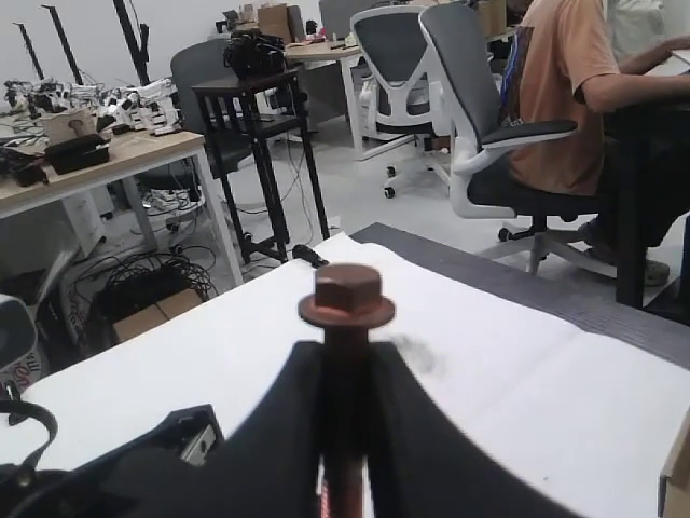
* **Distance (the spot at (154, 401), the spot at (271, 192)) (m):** 1.7
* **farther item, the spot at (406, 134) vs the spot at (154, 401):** spot at (406, 134)
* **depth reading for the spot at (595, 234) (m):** 1.7
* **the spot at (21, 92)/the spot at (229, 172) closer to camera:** spot at (229, 172)
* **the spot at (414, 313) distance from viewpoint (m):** 0.6
